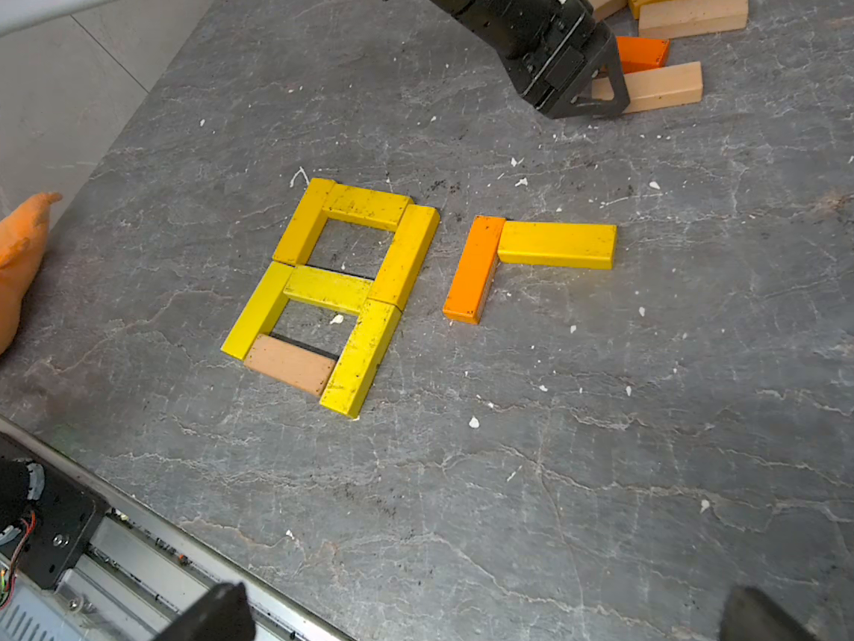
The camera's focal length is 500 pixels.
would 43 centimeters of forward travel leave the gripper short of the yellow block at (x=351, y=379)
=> Nope.
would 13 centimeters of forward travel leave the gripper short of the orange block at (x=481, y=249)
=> Yep.
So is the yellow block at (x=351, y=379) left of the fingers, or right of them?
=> Left.
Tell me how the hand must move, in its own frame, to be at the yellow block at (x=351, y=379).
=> 113 millimeters left; 124 millimeters down; 268 millimeters forward.
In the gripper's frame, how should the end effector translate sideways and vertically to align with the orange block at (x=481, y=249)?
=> 12 millimeters left; 44 millimeters down.
